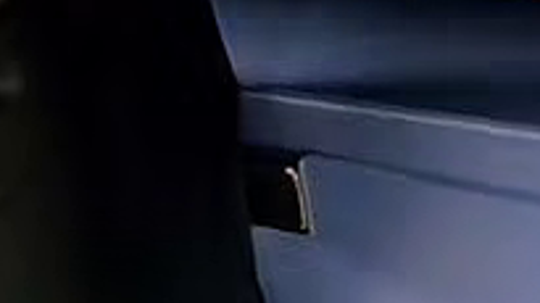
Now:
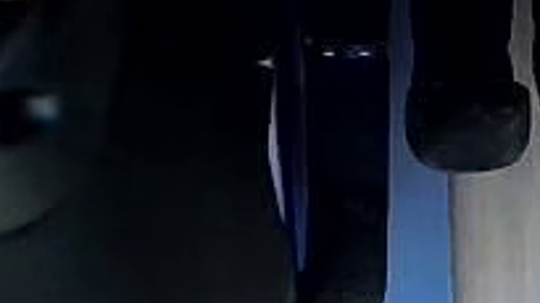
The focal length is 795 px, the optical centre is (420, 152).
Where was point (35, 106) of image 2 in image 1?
on the gripper
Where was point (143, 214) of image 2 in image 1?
on the gripper
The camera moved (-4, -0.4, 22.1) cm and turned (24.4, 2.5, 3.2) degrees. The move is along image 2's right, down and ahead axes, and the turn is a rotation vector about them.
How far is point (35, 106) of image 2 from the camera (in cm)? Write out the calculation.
In image 1: it moves with the camera, so can't triangulate
Depth ≈ 4.8 cm
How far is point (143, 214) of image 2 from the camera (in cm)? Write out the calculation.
In image 1: it moves with the camera, so can't triangulate
Depth ≈ 5.7 cm
